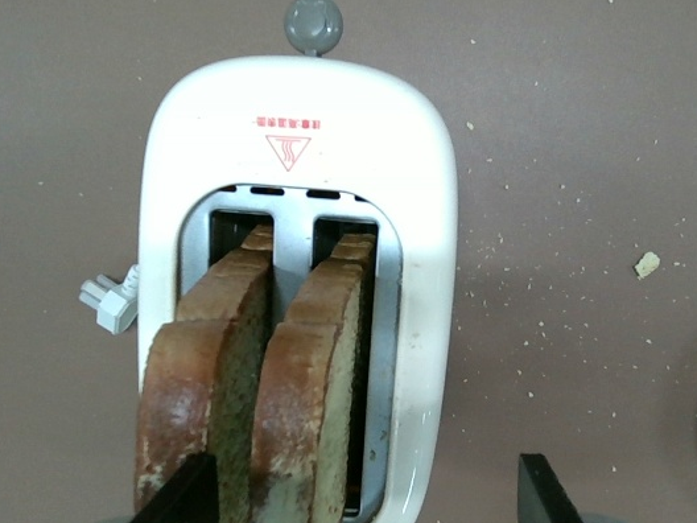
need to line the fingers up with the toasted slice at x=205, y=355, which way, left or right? Hmm, left.
